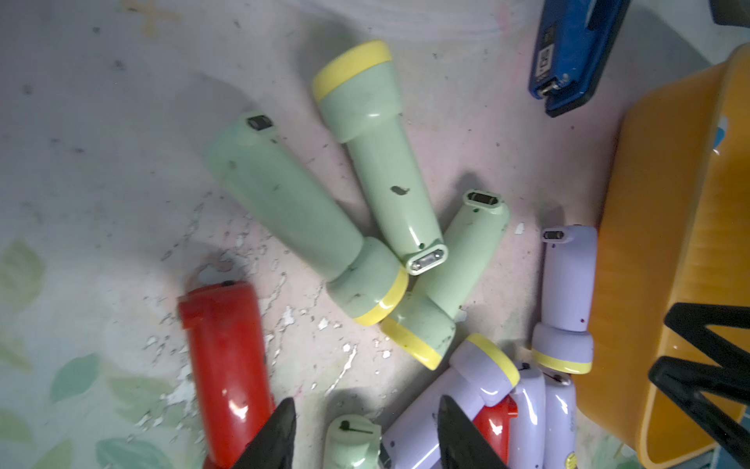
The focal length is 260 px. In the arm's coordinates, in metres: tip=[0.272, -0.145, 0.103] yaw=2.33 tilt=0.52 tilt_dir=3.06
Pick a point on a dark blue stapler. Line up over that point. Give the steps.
Dark blue stapler: pixel (579, 25)
Where the gripper would land: (314, 313)
Gap right in the picture ≈ 0.194 m
Gap up in the picture ≈ 0.192 m
Picture right, in the arm's axes = (cos(yaw), sin(yaw)) = (cos(2.33), sin(2.33)) = (-0.688, 0.725)
Picture up, in the arm's axes = (-sin(yaw), cos(yaw)) = (-0.725, -0.688)
Move = gap right * picture right + gap up * picture up = 0.194 * (-0.688, 0.725) + 0.192 * (-0.725, -0.688) = (-0.273, 0.009) m
New position = tip + move = (0.272, -0.145) + (-0.273, 0.009) = (-0.001, -0.136) m
Length of the move = sqrt((-0.273)^2 + 0.009^2) = 0.273 m
Lined up before the move (within 0.02 m)? 0.273 >= 0.02, so no
